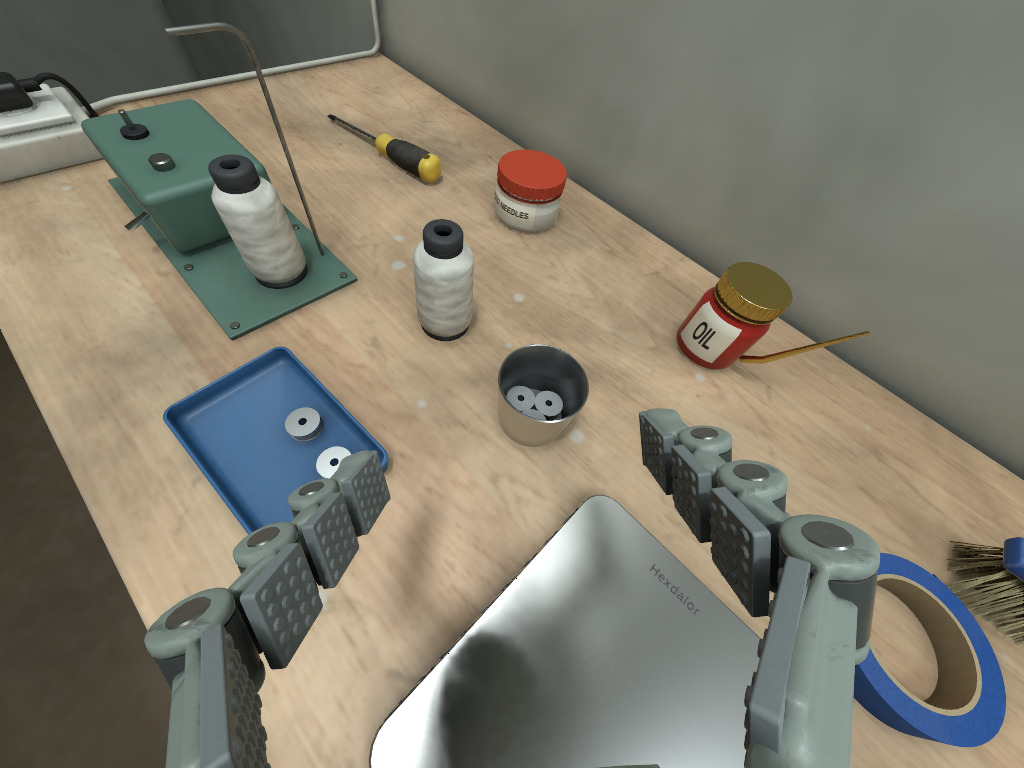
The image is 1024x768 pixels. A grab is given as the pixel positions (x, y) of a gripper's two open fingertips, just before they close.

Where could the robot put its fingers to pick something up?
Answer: [[409, 277], [477, 255]]

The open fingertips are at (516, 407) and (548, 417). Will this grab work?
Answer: No

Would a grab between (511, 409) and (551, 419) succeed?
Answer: No

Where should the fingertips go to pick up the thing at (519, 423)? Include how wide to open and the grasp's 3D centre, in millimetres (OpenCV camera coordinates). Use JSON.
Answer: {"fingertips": [[484, 397], [578, 432]], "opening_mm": 90, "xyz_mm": [17, 28, 347]}

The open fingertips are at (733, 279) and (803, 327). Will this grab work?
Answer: No

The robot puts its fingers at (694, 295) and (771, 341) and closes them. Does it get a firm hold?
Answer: Yes

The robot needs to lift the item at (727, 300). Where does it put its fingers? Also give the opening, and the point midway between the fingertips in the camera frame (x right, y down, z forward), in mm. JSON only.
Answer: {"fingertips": [[712, 277], [761, 344]], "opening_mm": 86, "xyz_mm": [215, -72, 372]}

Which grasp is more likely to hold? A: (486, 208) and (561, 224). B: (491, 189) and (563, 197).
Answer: B

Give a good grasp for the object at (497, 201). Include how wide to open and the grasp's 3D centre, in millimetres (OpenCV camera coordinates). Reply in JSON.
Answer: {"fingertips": [[492, 185], [563, 199]], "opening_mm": 90, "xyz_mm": [20, -239, 482]}

